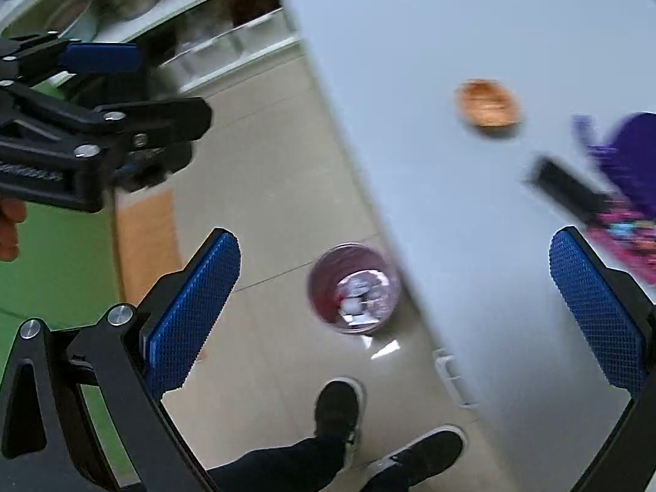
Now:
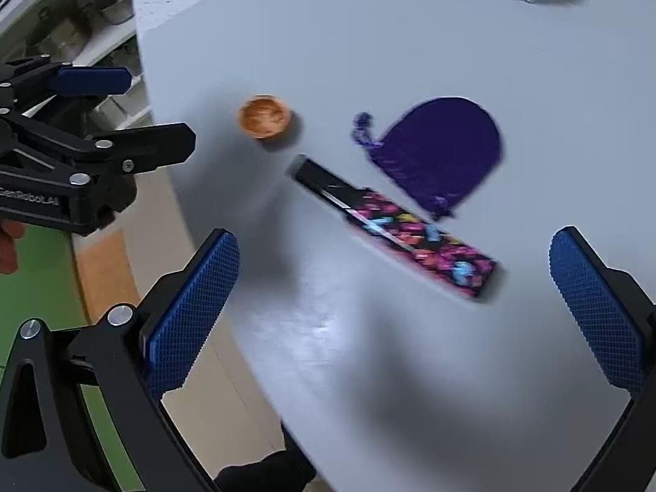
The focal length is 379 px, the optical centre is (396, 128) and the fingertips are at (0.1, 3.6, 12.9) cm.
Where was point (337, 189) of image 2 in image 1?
[582, 191]
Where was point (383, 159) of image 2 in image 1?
[611, 165]
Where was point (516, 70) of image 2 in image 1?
out of view
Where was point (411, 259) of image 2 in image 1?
[644, 263]
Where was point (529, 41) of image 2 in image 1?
out of view
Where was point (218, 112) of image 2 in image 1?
[405, 88]
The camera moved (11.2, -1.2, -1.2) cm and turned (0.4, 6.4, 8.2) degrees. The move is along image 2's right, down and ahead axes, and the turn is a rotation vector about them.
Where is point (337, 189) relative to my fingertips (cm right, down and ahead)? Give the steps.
In image 1: (582, 191)
Lens distortion: too large to triangulate
Depth by eye ≈ 20.1 cm
Right of the camera = (x − centre x) × depth ÷ focal length = (337 − 396) × 20.1 ÷ 379 = -3.1 cm
Down from the camera = (y − centre y) × depth ÷ focal length = (189 − 128) × 20.1 ÷ 379 = 3.2 cm
From the fingertips = (right, down, depth) − fingertips = (-3.1, 3.2, 20.1) − (0.1, 3.6, 12.9) = (-3.2, -0.4, 7.2) cm
Between the fingers? no
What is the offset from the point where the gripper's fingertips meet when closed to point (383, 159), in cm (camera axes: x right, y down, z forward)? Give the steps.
In image 1: (611, 165)
Lens distortion: too large to triangulate
Depth by eye ≈ 22.0 cm
Right of the camera = (x − centre x) × depth ÷ focal length = (383 − 396) × 22.0 ÷ 379 = -0.8 cm
Down from the camera = (y − centre y) × depth ÷ focal length = (159 − 128) × 22.0 ÷ 379 = 1.8 cm
From the fingertips = (right, down, depth) − fingertips = (-0.8, 1.8, 22.0) − (0.1, 3.6, 12.9) = (-0.9, -1.8, 9.1) cm
Between the fingers? no
